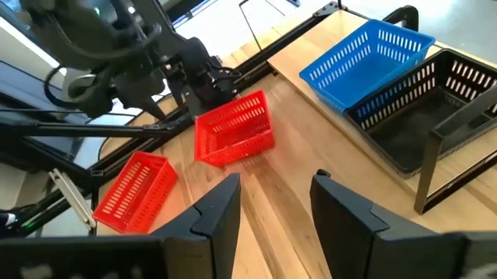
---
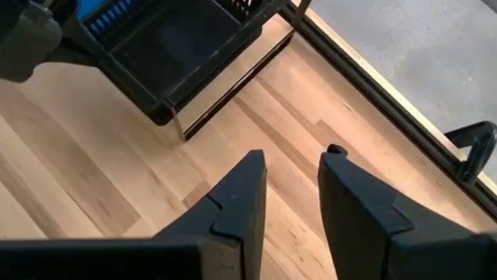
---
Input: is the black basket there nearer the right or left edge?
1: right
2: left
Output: 2: left
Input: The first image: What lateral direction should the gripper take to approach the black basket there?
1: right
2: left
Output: 1: right
